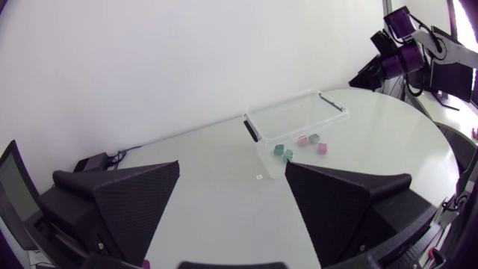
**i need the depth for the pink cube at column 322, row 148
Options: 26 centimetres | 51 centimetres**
51 centimetres

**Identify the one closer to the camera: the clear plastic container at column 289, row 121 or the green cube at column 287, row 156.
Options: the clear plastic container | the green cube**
the green cube

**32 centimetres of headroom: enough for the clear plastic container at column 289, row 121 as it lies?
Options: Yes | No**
Yes

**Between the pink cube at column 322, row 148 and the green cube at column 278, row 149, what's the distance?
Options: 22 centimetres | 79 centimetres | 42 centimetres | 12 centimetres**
22 centimetres

